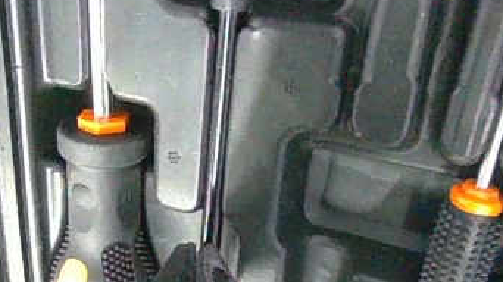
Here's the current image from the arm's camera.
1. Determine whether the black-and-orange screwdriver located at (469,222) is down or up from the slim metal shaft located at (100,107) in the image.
down
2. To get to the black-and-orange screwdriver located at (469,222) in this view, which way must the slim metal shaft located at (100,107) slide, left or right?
right
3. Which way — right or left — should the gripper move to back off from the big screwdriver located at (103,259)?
right
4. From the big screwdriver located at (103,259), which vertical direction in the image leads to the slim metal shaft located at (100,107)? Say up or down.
up
